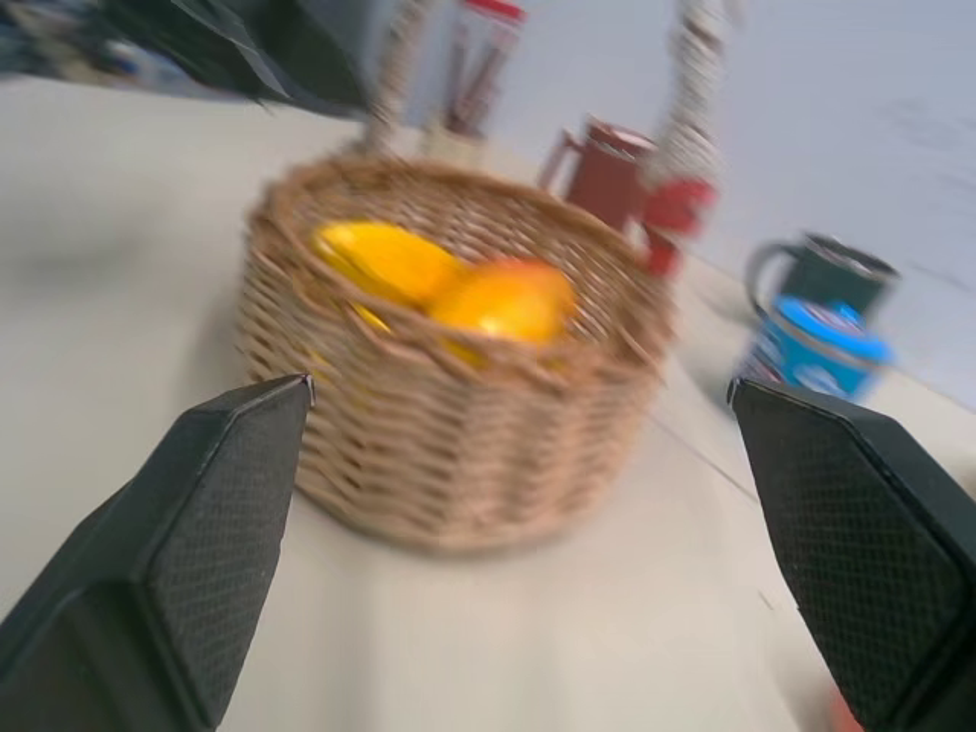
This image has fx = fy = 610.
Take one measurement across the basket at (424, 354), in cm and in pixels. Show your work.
Actual size ~ 16.0 cm
Opposite edges: (240, 305), (643, 414)
Apparent size = sqrt((643 - 240)**2 + (414 - 305)**2) = 417 px
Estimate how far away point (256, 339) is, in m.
0.221
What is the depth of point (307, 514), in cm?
23.4
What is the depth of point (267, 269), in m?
0.209
